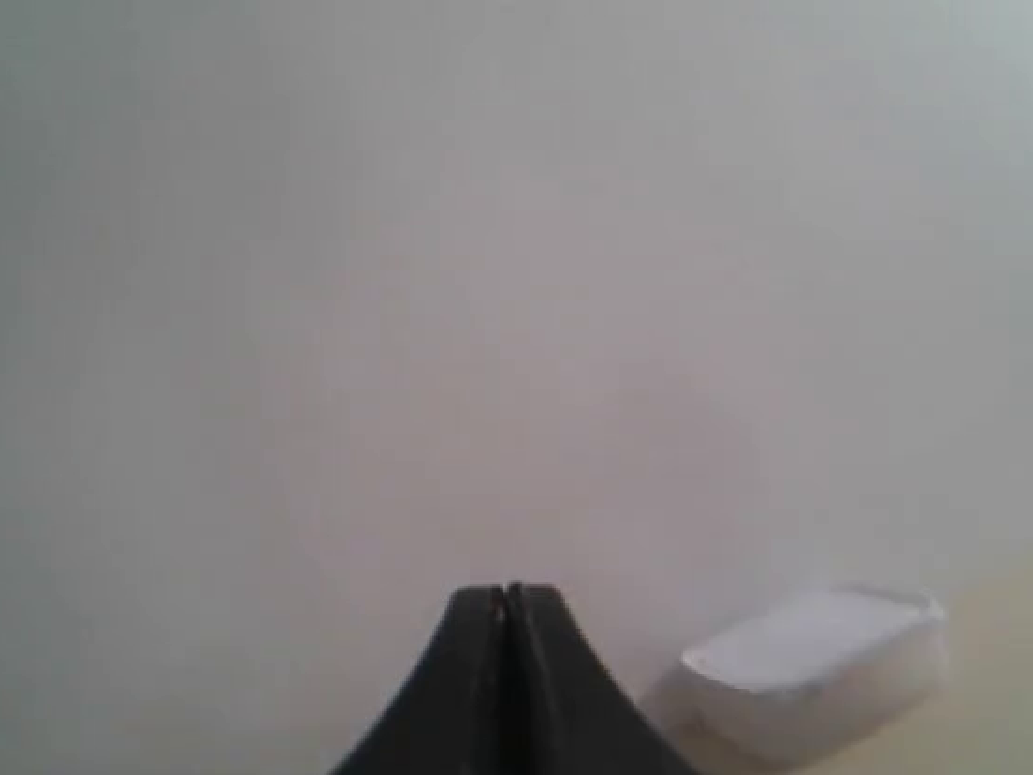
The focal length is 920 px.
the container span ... 199 millimetres
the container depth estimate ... 666 millimetres
